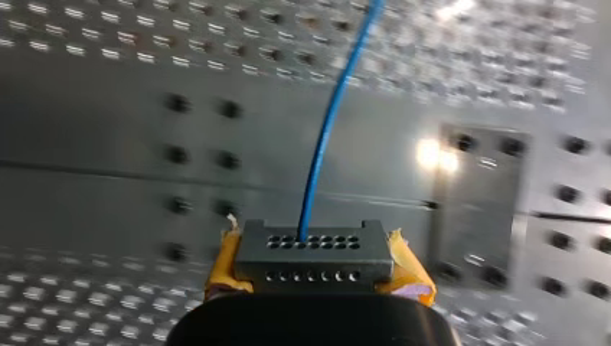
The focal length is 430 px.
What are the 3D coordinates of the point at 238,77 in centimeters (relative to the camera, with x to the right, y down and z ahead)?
(-4.1, -6.4, 25.5)

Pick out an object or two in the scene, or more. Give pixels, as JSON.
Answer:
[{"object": "connector", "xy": [311, 254]}]

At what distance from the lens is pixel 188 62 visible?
0.831ft

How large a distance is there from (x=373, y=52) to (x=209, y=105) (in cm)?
10.2

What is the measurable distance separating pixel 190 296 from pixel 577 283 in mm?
249

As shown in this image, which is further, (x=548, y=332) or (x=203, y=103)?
(x=548, y=332)

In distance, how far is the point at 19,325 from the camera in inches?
10.82

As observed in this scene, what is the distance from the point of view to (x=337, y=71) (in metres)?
0.257

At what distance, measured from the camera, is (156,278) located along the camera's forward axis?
10.75 inches

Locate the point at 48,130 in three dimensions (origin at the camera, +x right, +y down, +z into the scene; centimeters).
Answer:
(-15.2, -3.2, 25.6)

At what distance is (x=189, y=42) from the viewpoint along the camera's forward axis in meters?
0.251

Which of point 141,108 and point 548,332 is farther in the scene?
point 548,332

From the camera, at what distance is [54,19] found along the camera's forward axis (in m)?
0.246

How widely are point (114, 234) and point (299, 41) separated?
0.162 m

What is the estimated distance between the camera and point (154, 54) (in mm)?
252

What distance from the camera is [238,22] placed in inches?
9.87

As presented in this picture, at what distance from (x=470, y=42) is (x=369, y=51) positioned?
0.197 feet
